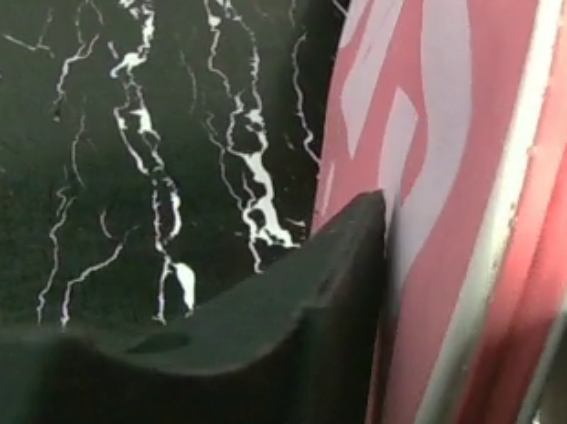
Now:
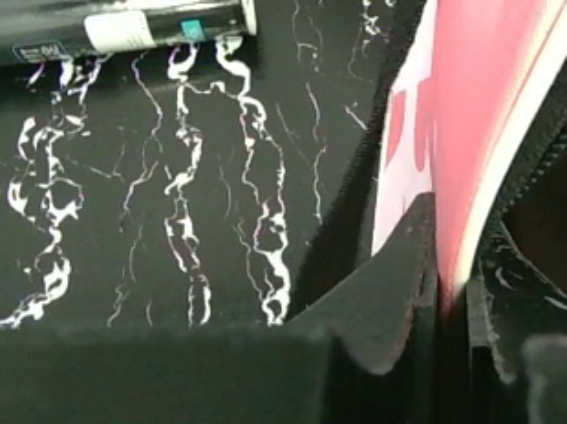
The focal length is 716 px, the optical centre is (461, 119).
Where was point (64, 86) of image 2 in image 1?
out of view
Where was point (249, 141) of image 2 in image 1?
[214, 20]
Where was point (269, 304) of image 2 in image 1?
[251, 214]
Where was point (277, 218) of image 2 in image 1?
[253, 115]
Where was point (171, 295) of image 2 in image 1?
[130, 201]
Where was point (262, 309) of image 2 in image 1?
[243, 220]
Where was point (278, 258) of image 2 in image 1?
[258, 162]
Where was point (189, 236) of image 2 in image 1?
[147, 131]
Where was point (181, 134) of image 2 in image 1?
[127, 2]
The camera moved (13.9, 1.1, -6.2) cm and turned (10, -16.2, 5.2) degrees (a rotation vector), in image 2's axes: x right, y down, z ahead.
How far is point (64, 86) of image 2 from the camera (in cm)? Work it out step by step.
Match in image 1: out of view, so can't triangulate
Depth by eye ~ 56.3 cm
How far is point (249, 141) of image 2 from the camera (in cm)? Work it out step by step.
Match in image 1: (214, 20)
Lens distortion: small
Without the rotation = (214, 20) rotated by (-10, 16.2, -5.2) degrees = (425, 161)
Disparity in x = 425 - 249 = 176 px
Pixels from centre = 425 - 461 = -36 px
Depth = (focal length * move right - pixels from centre * move ahead) / disparity = (716 * 13.9 - (-36) * (-6.2)) / 176 = (9952.4 - 223.2) / 176 = 9729.2 / 176 = 55.3 cm
